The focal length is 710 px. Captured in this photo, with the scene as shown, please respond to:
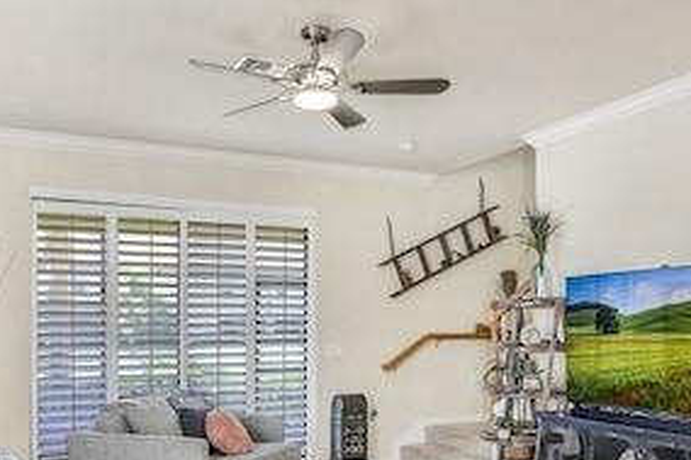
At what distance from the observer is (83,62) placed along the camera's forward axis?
403 centimetres

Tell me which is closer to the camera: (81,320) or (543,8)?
(543,8)

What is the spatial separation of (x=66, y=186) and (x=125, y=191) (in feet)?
1.45

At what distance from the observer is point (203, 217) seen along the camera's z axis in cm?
593

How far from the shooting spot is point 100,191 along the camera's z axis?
558 centimetres

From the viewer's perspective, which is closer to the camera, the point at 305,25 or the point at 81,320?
the point at 305,25

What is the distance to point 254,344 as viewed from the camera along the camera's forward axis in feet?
19.7

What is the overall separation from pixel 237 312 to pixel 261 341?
34 cm

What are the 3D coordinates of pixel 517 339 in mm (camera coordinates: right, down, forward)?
(1258, 835, 5283)

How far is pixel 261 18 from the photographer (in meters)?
3.54

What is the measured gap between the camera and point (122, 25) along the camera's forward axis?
3587 millimetres

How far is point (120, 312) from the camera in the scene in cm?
550

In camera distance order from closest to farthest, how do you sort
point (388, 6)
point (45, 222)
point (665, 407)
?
point (388, 6) < point (665, 407) < point (45, 222)

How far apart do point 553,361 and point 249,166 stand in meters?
2.95

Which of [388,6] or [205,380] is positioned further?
[205,380]

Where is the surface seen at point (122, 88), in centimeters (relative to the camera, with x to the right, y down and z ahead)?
(-138, -84, 447)

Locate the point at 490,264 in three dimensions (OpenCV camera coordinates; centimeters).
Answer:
(140, 37, 709)

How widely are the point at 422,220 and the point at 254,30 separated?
3570mm

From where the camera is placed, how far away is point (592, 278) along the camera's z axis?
15.3 feet

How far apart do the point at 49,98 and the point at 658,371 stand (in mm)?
4074

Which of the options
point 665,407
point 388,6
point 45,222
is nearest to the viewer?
point 388,6

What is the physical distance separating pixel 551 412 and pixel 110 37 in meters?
3.57

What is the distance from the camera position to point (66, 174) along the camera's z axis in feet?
18.1
